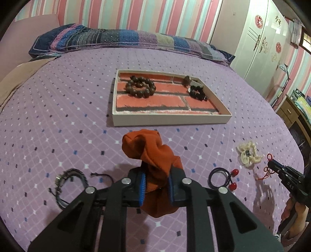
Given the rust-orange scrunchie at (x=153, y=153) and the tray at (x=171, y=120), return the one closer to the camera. rust-orange scrunchie
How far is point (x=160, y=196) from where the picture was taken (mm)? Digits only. 91
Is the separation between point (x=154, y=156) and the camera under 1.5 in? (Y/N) N
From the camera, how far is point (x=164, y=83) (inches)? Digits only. 16.6
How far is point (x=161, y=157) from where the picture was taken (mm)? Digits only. 85
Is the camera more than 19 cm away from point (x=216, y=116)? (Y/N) Y
